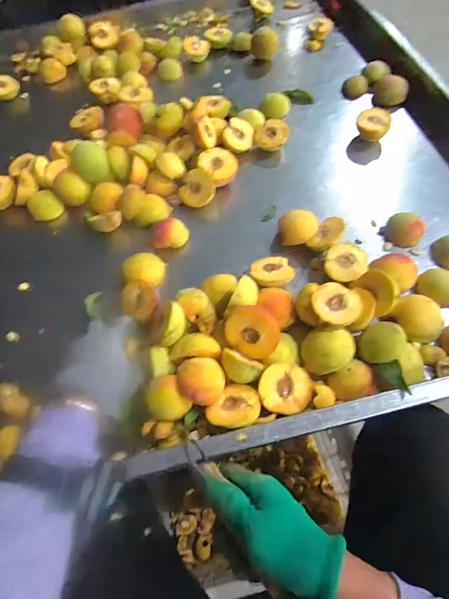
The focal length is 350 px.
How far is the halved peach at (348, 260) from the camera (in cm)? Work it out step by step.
Edges: (323, 262), (368, 262)
True span ≈ 6.5 cm
Span in pixels = 368 - 323 = 45 px
Depth = focal length × true span / span in pixels = 350 × 6.5 / 45 = 50.6 cm
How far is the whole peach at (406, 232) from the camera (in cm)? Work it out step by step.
Edges: (382, 230), (425, 230)
True span ≈ 6.4 cm
Span in pixels = 425 - 382 = 43 px
Depth = focal length × true span / span in pixels = 350 × 6.4 / 43 = 52.1 cm
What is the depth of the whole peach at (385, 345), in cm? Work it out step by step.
Edges: (356, 343), (407, 343)
True span ≈ 6.2 cm
Span in pixels = 407 - 356 = 51 px
Depth = focal length × true span / span in pixels = 350 × 6.2 / 51 = 42.5 cm
